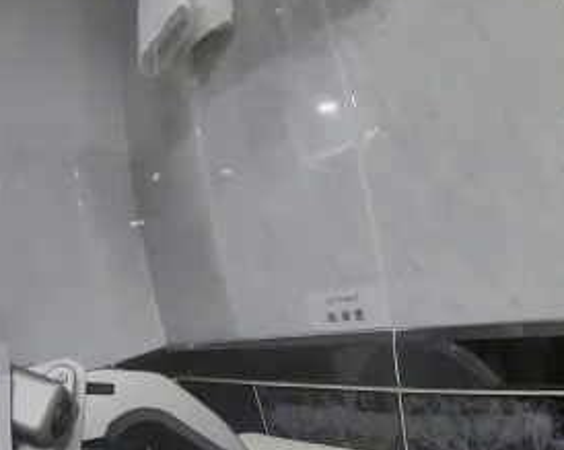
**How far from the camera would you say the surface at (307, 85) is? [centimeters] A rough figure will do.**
~36 cm.

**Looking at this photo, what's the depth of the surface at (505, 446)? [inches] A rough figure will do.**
~8 in.

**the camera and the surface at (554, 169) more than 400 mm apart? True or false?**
False.

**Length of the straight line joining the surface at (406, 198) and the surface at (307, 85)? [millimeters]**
~171 mm.

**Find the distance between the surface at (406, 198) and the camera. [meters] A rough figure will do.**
~0.29 m.

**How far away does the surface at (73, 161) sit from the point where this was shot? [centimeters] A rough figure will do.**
~54 cm.

